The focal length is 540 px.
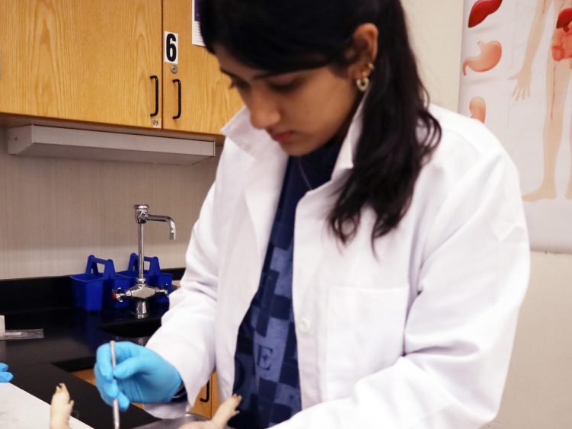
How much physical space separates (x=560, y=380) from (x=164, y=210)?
5.28ft

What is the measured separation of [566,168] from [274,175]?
1.05 m

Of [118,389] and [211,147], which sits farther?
[211,147]

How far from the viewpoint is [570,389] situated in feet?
5.15

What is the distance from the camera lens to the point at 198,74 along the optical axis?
195 cm

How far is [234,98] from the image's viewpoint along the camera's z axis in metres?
2.07

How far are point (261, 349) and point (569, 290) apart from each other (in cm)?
113

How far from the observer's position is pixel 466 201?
70 cm

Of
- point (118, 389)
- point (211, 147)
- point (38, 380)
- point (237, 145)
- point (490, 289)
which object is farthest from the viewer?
point (211, 147)

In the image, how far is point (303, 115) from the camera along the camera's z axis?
0.72m

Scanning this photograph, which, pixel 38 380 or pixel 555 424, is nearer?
pixel 38 380

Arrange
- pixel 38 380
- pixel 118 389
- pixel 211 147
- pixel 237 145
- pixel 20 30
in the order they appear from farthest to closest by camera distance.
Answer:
pixel 211 147 → pixel 20 30 → pixel 38 380 → pixel 237 145 → pixel 118 389

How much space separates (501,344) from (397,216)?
21 cm

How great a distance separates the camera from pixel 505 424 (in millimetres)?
1714

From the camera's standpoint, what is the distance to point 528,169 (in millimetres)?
1641

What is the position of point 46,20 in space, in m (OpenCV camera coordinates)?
(-0.71, -0.58, 1.60)

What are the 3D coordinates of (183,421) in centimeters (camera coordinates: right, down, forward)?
(-17, 34, 88)

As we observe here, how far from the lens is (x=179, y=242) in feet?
7.89

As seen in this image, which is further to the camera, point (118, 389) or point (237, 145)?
point (237, 145)

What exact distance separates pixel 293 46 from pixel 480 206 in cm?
31

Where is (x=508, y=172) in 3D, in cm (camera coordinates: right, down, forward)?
(30, -6, 73)

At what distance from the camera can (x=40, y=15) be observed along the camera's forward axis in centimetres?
159

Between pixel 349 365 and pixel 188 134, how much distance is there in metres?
1.45
